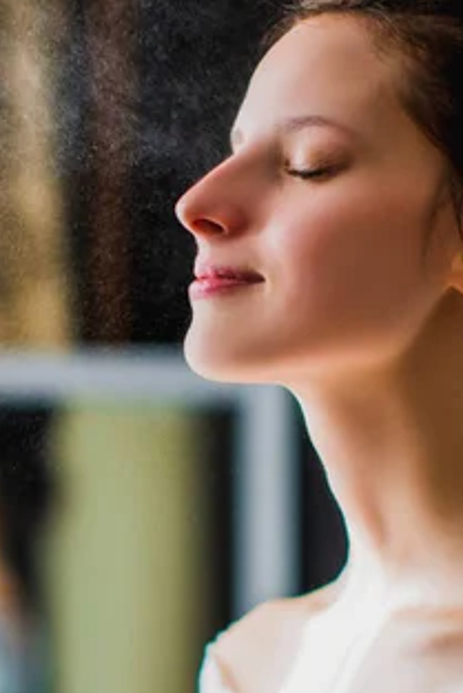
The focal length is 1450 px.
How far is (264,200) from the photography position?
2.48 ft

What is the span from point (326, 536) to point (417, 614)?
27cm

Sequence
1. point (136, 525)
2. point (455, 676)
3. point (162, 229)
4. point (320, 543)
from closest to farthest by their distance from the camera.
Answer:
point (455, 676), point (162, 229), point (320, 543), point (136, 525)

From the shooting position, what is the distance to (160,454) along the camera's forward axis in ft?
4.05

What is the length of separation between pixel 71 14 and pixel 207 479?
379mm

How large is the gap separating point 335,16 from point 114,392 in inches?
22.9

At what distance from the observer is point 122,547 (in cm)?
135

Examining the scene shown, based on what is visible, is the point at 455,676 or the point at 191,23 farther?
the point at 191,23

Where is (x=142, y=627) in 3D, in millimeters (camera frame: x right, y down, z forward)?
(-84, 268, 1367)

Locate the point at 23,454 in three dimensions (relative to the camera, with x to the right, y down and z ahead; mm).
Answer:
(-169, 88, 1171)

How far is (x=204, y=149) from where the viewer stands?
0.88 metres

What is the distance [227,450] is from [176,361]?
0.46ft

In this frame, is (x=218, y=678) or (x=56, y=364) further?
(x=56, y=364)

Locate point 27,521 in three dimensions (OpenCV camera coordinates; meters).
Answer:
(-0.20, 0.17, 1.42)

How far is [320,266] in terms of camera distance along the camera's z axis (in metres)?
0.74

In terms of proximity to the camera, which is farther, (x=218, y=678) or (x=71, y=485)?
(x=71, y=485)

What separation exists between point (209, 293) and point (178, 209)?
0.05m

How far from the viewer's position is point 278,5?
841 millimetres

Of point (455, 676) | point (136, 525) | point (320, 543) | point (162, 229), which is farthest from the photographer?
point (136, 525)

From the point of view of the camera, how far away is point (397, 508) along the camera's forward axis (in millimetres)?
780

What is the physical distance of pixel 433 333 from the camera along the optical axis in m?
0.76

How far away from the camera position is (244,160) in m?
0.76
